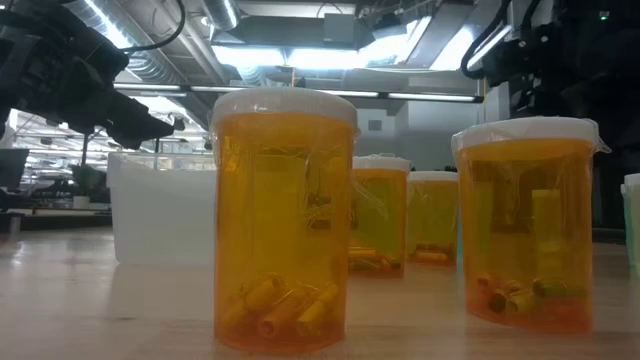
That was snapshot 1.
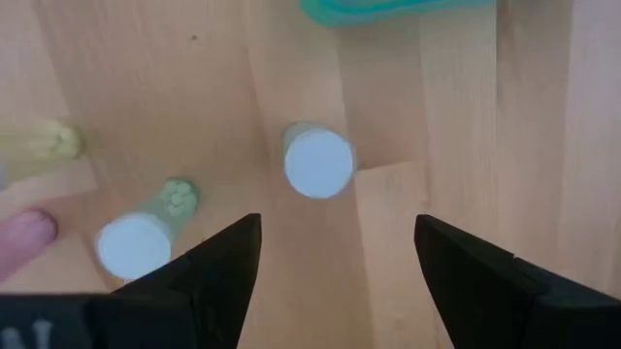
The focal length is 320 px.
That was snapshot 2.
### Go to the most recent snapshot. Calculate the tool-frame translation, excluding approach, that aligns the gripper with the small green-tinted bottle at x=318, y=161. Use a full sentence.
To aim the arm at the small green-tinted bottle at x=318, y=161, jog it 7 millimetres to the left and 21 millimetres up.

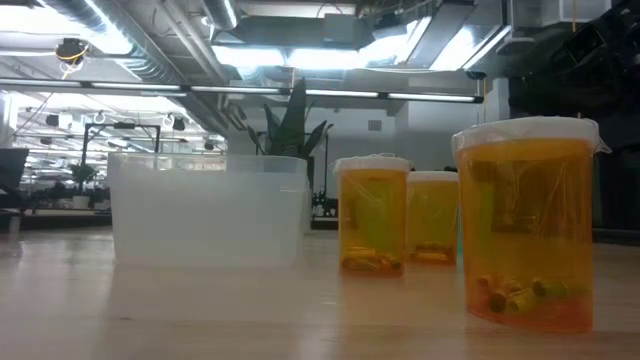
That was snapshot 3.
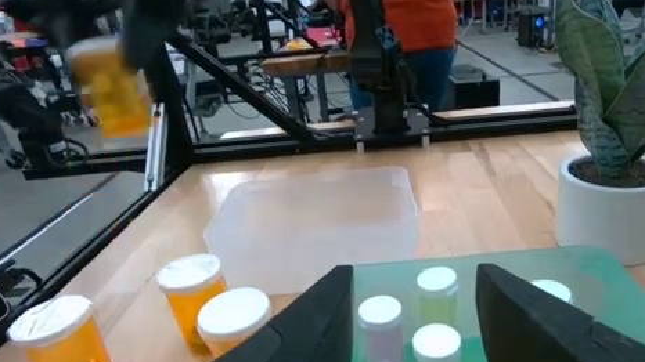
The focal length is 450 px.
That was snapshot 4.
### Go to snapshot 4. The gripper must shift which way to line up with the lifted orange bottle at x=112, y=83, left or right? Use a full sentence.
Relative to the gripper, the lifted orange bottle at x=112, y=83 is on the left.

